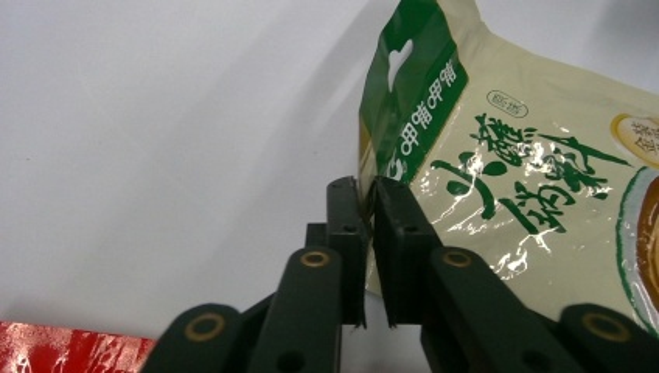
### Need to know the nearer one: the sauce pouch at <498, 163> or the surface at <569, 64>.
the sauce pouch at <498, 163>

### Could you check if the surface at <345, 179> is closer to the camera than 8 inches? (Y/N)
Y

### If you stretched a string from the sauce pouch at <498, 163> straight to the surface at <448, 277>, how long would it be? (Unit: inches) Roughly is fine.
3 inches

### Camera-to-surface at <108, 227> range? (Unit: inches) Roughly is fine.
5 inches

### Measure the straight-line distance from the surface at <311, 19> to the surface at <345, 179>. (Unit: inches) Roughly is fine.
4 inches

